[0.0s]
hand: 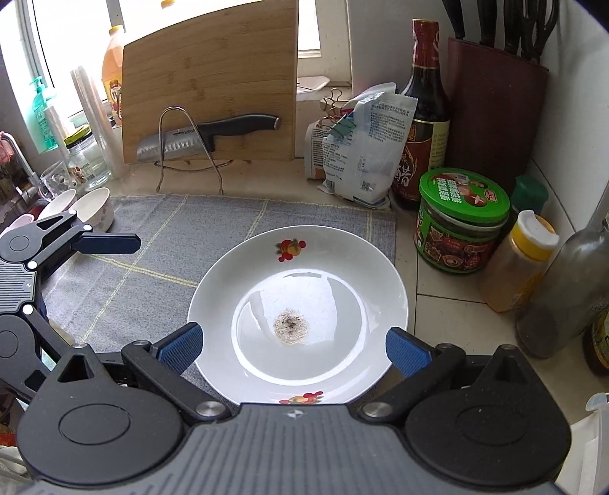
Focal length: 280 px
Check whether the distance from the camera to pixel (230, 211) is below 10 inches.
no
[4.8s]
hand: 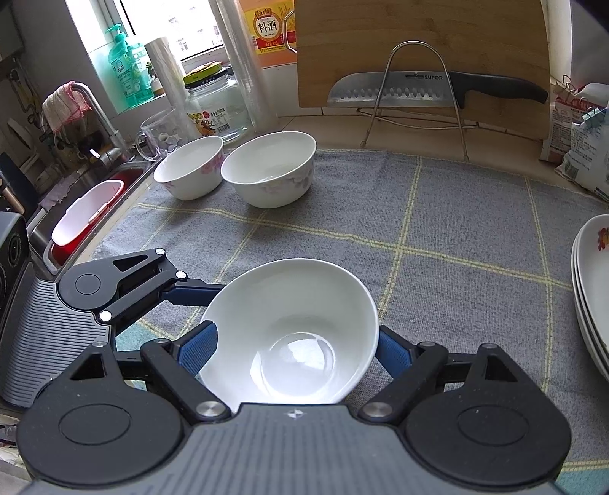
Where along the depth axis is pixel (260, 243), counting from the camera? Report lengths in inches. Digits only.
11.4
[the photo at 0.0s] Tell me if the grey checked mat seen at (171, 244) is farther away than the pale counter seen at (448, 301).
yes
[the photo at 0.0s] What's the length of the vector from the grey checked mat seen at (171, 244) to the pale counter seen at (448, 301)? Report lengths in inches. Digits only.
13.7
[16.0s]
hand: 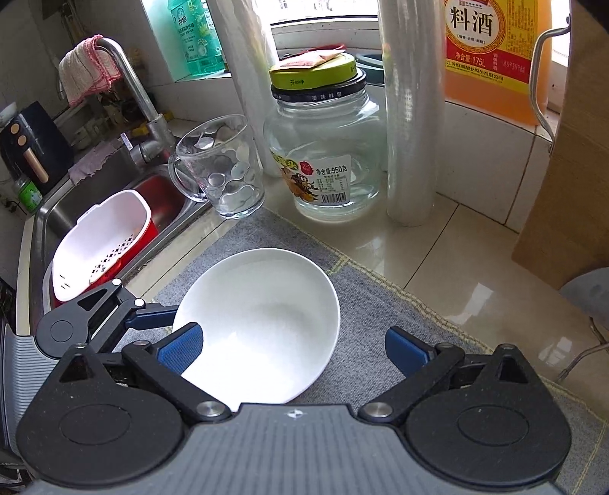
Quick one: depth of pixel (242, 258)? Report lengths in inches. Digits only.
7.9
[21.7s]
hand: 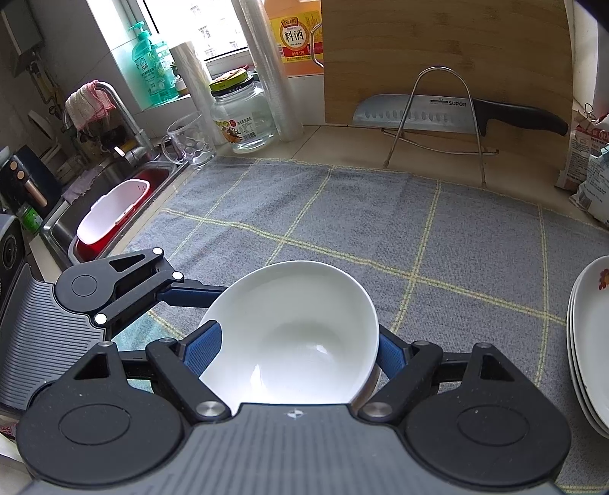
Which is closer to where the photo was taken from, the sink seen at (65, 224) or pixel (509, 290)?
pixel (509, 290)
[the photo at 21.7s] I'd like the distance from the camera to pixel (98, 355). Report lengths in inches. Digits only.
2.9
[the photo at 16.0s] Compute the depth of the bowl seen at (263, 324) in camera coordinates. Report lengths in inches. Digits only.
8.6
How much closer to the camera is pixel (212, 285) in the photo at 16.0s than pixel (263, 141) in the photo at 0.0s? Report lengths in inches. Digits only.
6.7
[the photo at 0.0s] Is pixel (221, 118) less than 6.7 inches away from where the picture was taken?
no
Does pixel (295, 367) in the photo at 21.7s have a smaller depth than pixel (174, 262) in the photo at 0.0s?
yes
